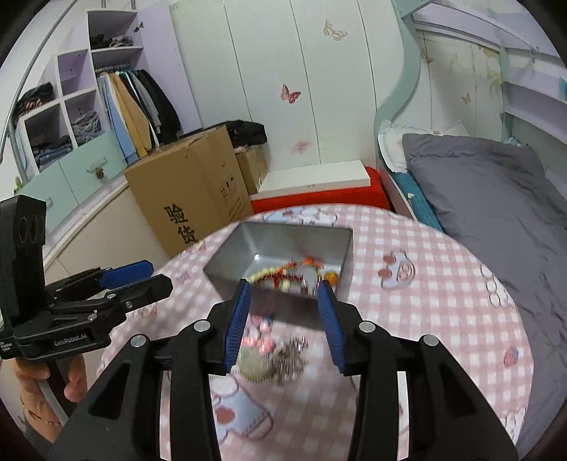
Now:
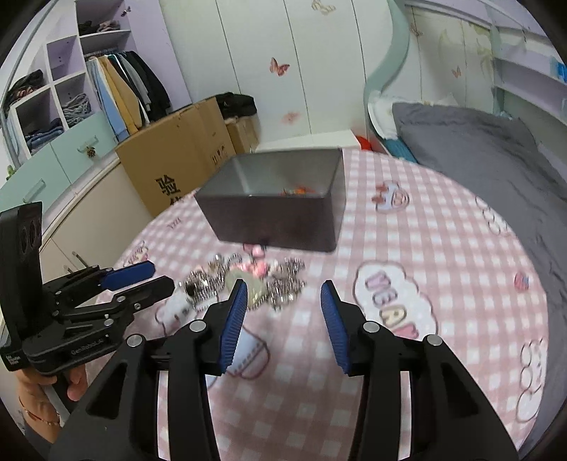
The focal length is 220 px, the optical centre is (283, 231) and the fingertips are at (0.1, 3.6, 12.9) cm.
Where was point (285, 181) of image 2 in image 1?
[293, 249]
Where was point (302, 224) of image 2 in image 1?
[307, 302]
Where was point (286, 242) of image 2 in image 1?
[292, 319]
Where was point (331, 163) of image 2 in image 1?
[343, 244]
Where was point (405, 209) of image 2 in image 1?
[409, 285]
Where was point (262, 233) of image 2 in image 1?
[269, 309]
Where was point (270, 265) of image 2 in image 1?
[276, 343]
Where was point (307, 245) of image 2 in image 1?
[311, 324]
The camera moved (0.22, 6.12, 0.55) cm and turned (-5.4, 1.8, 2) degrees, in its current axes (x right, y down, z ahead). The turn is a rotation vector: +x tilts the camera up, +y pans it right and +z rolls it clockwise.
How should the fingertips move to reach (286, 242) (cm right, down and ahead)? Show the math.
Same point in image 1: (292, 319)
Lens distortion: too large to triangulate
Depth: about 21.3 cm
Right of the camera = (x - centre x) * depth / focal length = (286 - 283) * 21.3 / 220 = 0.3 cm
Down from the camera = (y - centre y) * depth / focal length = (242 - 231) * 21.3 / 220 = 1.1 cm
Offset = (right, down, depth) - fingertips = (0.3, 1.1, 21.3) - (0.1, 3.6, 12.9) = (0.2, -2.5, 8.4) cm
If I closed now, would that point be between the fingertips? no
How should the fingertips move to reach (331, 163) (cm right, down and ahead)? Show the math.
Same point in image 1: (343, 244)
Lens distortion: too large to triangulate
Depth: about 23.2 cm
Right of the camera: about 5.4 cm
Down from the camera: about -7.5 cm
Offset = (right, down, depth) - fingertips = (5.4, -7.5, 23.2) - (0.1, 3.6, 12.9) = (5.3, -11.1, 10.3) cm
If I closed now, would that point be between the fingertips? no
